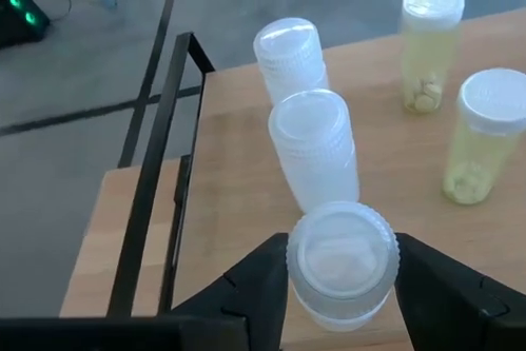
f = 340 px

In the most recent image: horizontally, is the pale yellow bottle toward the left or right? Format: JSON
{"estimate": "right"}
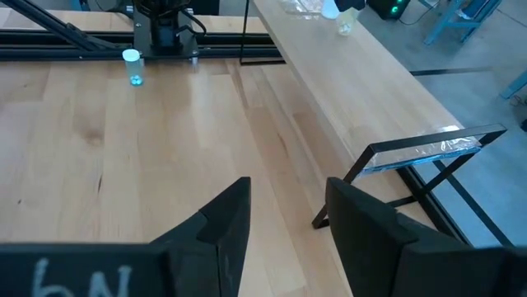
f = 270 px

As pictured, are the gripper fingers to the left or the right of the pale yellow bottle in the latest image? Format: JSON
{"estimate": "left"}
